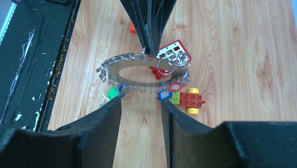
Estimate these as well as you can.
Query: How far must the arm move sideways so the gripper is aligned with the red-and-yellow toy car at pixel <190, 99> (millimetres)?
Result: Maybe 107mm right.
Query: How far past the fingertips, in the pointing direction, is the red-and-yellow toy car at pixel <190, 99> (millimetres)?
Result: 115mm forward.
